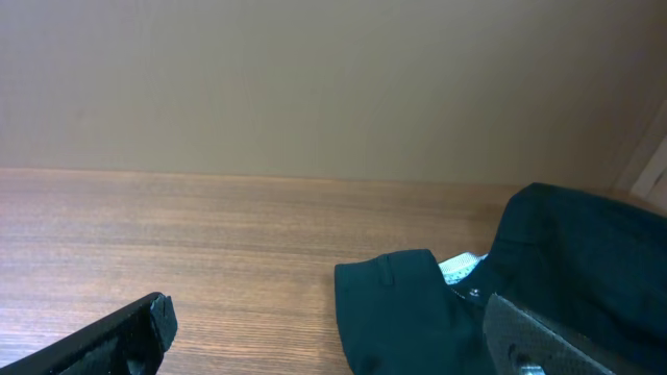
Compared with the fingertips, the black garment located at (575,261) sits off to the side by 22.5cm to the right.
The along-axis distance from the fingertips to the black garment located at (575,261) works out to 18.2cm.
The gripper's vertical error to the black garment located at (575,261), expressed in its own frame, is 12.0cm down.
